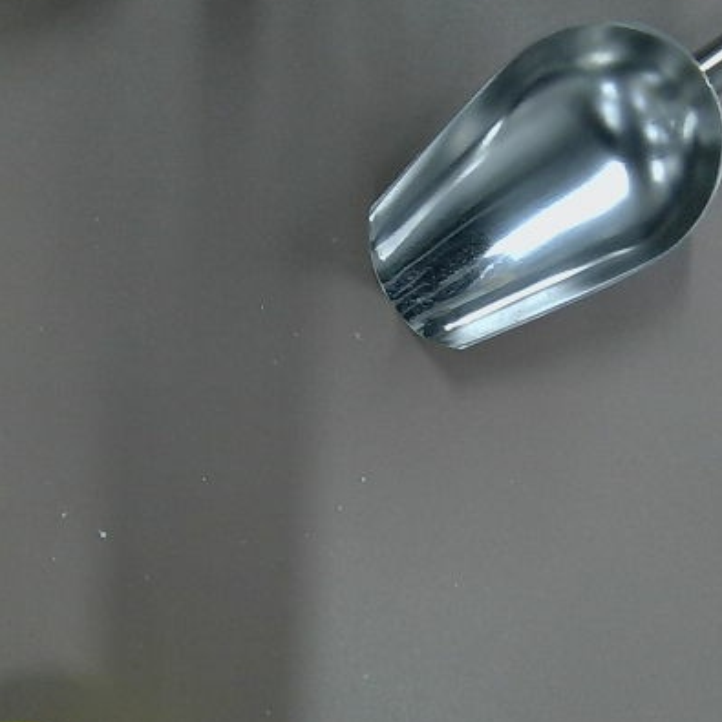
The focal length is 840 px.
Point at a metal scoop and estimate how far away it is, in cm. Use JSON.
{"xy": [574, 170], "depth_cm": 34.3}
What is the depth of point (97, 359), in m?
0.377
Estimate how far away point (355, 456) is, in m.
0.376
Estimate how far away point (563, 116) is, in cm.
34.1
